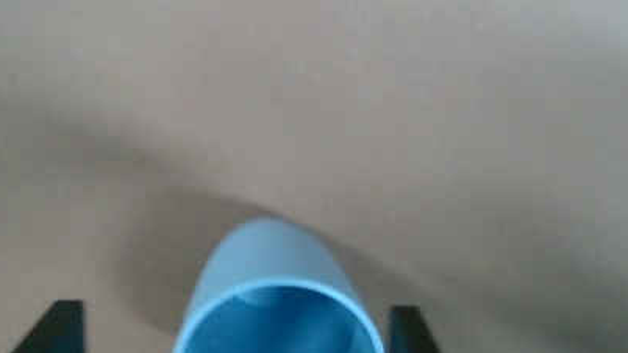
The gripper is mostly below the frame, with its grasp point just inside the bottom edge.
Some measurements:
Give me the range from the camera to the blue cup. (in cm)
29.4 cm
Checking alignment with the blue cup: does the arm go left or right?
right
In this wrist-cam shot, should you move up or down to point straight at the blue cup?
down
